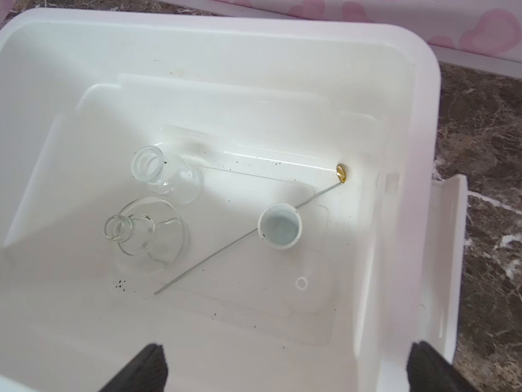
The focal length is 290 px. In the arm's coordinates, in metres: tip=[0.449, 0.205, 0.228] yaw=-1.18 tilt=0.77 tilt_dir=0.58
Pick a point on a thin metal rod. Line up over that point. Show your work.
Thin metal rod: at (214, 257)
Spot straight below the gripper: (319, 309)
Offset right in the image ≈ -0.115 m
Offset up in the image ≈ 0.051 m
Image right, in the arm's axes = (cos(yaw), sin(yaw)) = (cos(-1.18), sin(-1.18)) = (0.381, -0.925)
Image up, in the arm's axes = (-sin(yaw), cos(yaw)) = (0.925, 0.381)
Move = offset right · image right + offset up · image up = -0.115 · (0.381, -0.925) + 0.051 · (0.925, 0.381) = (0.003, 0.126) m
Goal = tip + move = (0.449, 0.205) + (0.003, 0.126) = (0.452, 0.331) m
Length of the move = √(0.003² + 0.126²) = 0.126 m
Lined up to begin with (within 0.02 m)? 0.126 ≥ 0.02, so no
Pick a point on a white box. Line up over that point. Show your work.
White box: at (425, 123)
Spot straight below the gripper: (319, 309)
Offset right in the image ≈ 0.069 m
Offset up in the image ≈ 0.097 m
Image right, in the arm's axes = (cos(yaw), sin(yaw)) = (cos(-1.18), sin(-1.18)) = (0.381, -0.925)
Image up, in the arm's axes = (-sin(yaw), cos(yaw)) = (0.925, 0.381)
Move = offset right · image right + offset up · image up = 0.069 · (0.381, -0.925) + 0.097 · (0.925, 0.381) = (0.116, -0.027) m
Goal = tip + move = (0.449, 0.205) + (0.116, -0.027) = (0.565, 0.178) m
Length of the move = √(0.116² + (-0.027)²) = 0.119 m
Lined up to begin with (within 0.02 m)? 0.119 ≥ 0.02, so no
